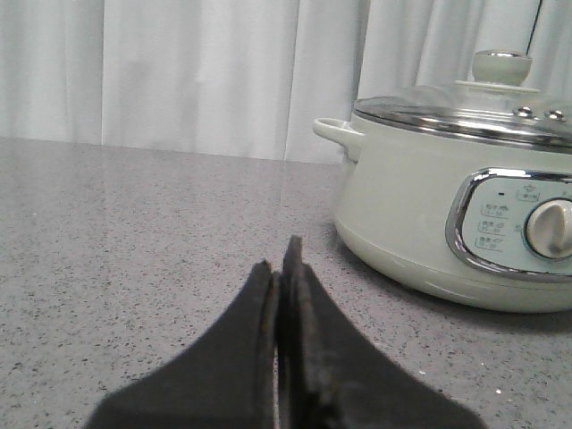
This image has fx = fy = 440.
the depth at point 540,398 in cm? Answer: Approximately 25.1 centimeters
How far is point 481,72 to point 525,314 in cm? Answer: Approximately 20.1 centimeters
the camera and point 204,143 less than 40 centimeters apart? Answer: No
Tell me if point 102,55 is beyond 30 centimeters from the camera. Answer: Yes
